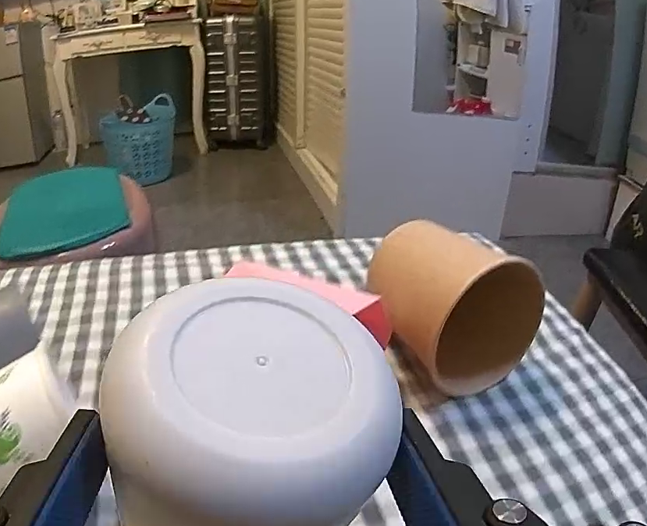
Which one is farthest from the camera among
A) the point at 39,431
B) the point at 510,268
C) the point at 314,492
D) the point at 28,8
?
the point at 28,8

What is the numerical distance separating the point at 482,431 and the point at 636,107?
1.865m

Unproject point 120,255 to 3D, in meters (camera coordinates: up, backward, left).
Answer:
(0.011, -0.529, 0.237)

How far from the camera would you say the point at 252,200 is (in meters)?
1.849

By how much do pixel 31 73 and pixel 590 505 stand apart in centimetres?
274.2

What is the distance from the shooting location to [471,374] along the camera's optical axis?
281 mm

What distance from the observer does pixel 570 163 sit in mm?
1624

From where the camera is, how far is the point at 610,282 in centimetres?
54.2

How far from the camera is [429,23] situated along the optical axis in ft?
4.105

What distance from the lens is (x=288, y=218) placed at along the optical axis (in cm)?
171.9

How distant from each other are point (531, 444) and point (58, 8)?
2.887 metres

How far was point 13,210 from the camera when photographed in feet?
1.925

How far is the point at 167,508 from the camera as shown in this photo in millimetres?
78

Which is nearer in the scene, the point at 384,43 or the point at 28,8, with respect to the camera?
the point at 384,43

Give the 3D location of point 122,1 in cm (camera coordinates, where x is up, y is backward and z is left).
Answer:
(141.6, -212.2, 100.2)

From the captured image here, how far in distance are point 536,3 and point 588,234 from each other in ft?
3.104

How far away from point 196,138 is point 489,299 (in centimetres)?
224.6

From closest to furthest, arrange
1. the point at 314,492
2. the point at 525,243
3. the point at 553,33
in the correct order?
the point at 314,492 < the point at 553,33 < the point at 525,243

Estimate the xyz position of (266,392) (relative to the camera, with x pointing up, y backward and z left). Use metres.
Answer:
(-0.025, -0.089, 0.011)

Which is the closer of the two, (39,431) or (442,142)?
(39,431)

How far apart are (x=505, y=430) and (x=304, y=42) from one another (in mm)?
1877

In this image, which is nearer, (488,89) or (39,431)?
(39,431)

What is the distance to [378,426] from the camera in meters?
0.090
